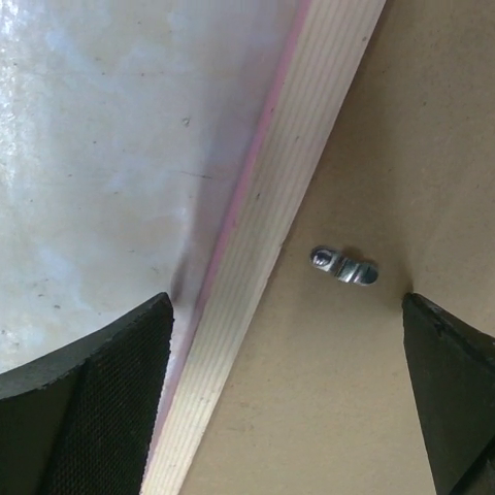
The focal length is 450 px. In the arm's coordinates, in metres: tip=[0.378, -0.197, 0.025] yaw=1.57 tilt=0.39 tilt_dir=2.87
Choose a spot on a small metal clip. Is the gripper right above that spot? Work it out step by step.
Small metal clip: pixel (355, 272)
Where the gripper would land: (286, 299)
Gap right in the image ≈ 0.022 m
Gap up in the image ≈ 0.010 m
Image right, in the arm's axes = (cos(yaw), sin(yaw)) = (cos(1.57), sin(1.57)) = (0.001, 1.000)
Image up, in the arm's axes = (-sin(yaw), cos(yaw)) = (-1.000, 0.001)
Move = gap right × image right + gap up × image up = 0.022 × (0.001, 1.000) + 0.010 × (-1.000, 0.001) = (-0.010, 0.022) m
New position = tip + move = (0.378, -0.197) + (-0.010, 0.022) = (0.368, -0.175) m
Length of the move = √((-0.010)² + 0.022²) = 0.024 m
Lined up (within 0.02 m)? 0.024 ≥ 0.02, so no
